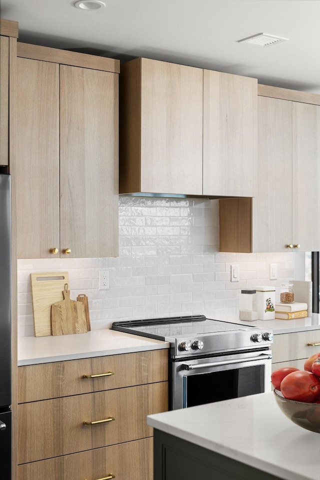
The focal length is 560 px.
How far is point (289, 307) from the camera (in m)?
4.14
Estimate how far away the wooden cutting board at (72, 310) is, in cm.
343.2
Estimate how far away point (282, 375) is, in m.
1.67
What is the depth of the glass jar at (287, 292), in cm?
422.7
